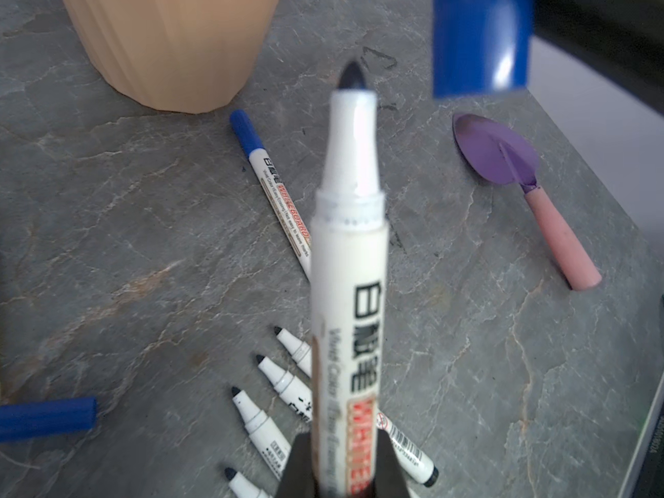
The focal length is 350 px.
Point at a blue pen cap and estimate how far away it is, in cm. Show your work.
Pixel: (481, 28)
Edge pixels: (433, 26), (532, 21)
Span in the image = sqrt((532 - 433)^2 + (26 - 21)^2) = 99 px
Physical span ≈ 1.3 cm
Distance from the camera = focal length * physical span / span in the image = 350 * 1.3 / 99 = 4.6 cm
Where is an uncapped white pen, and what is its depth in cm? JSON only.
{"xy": [347, 285], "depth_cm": 5.6}
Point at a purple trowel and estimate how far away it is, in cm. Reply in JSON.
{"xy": [501, 156], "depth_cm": 34.2}
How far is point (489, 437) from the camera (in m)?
0.239
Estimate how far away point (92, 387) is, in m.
0.167
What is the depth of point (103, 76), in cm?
22.5
